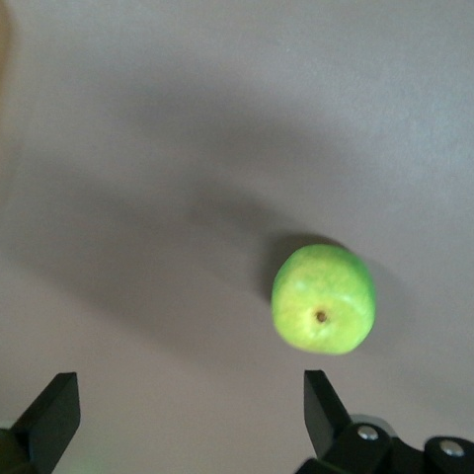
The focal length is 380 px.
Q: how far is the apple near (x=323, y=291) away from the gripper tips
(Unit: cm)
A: 13 cm.
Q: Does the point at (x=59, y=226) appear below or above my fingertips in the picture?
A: Above.
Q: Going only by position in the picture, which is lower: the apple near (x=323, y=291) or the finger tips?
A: The finger tips.
